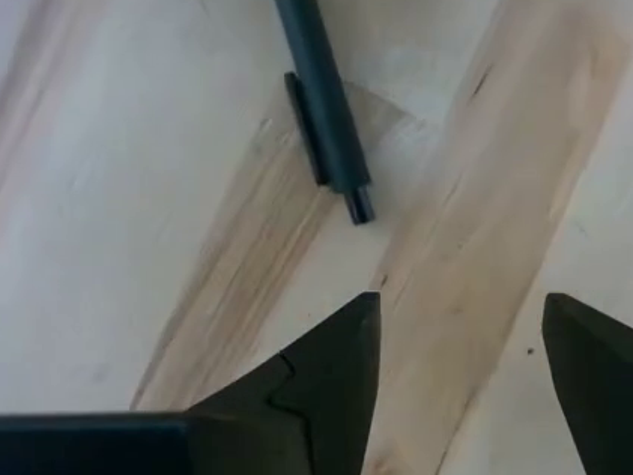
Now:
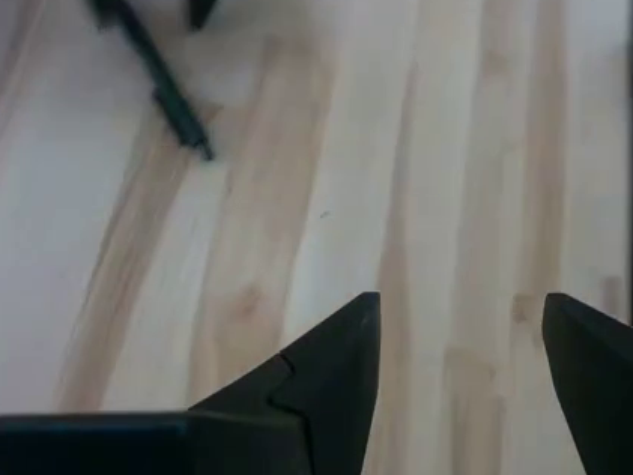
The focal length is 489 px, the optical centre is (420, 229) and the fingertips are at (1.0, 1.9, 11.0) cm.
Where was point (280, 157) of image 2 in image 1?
[495, 213]
